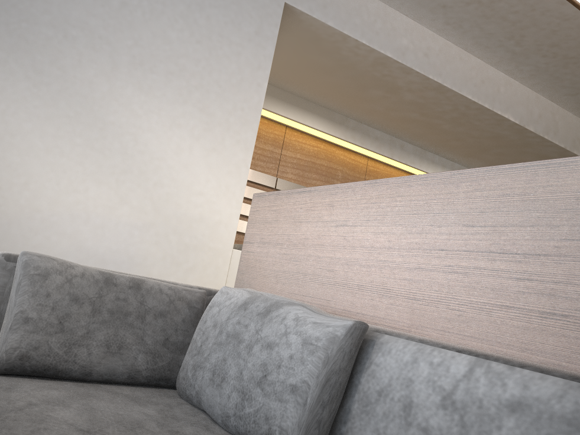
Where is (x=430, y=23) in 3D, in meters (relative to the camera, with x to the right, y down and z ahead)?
(0.91, -1.25, 3.30)

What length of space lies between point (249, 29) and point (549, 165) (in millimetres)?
1981

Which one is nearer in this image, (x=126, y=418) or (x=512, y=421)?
(x=512, y=421)

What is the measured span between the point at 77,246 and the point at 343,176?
9.16 ft

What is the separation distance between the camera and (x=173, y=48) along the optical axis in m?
2.42

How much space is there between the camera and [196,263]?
2.48 m

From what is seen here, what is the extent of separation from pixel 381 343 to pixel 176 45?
1.87 metres

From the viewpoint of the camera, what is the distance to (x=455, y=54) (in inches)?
138

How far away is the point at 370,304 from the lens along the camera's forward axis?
4.44 ft

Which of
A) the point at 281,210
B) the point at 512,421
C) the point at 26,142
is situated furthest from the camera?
the point at 26,142

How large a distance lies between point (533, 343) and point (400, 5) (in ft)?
8.78

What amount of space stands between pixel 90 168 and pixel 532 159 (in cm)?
381

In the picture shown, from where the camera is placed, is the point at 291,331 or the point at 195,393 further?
the point at 195,393

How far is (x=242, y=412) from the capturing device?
1.12 m

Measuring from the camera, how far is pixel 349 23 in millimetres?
3006

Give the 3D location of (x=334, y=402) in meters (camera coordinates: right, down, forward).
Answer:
(0.09, 0.36, 1.05)

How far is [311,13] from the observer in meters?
2.86

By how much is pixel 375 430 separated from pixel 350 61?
275 centimetres

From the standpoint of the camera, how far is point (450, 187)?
1216mm

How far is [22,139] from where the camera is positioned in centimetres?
208

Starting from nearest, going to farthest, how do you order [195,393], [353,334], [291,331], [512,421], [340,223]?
1. [512,421]
2. [353,334]
3. [291,331]
4. [195,393]
5. [340,223]

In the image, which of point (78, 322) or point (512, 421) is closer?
point (512, 421)

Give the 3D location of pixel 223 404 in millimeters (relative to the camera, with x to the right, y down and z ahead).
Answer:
(-146, 410, 1189)
